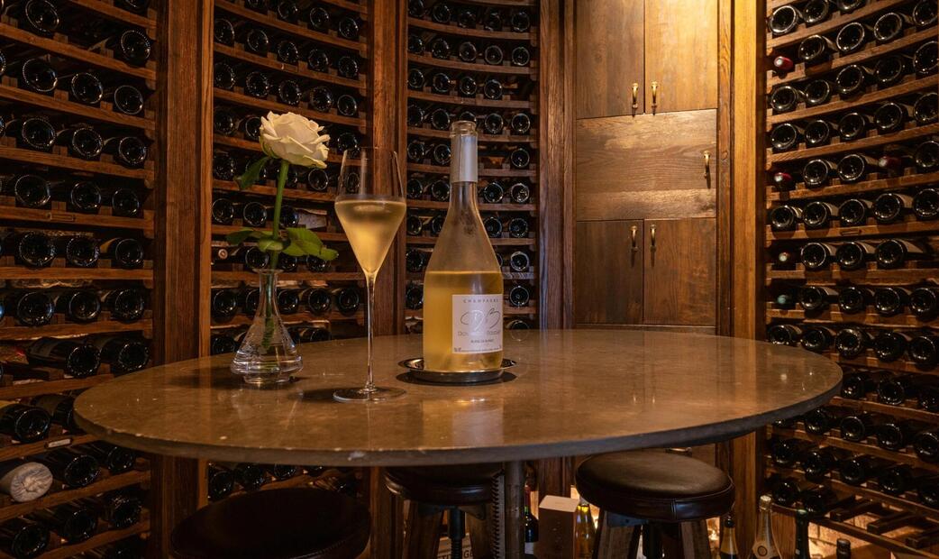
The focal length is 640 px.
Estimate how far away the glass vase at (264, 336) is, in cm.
112.6
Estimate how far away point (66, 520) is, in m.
2.246
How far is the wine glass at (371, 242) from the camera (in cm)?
96.6
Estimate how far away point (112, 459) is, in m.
2.383
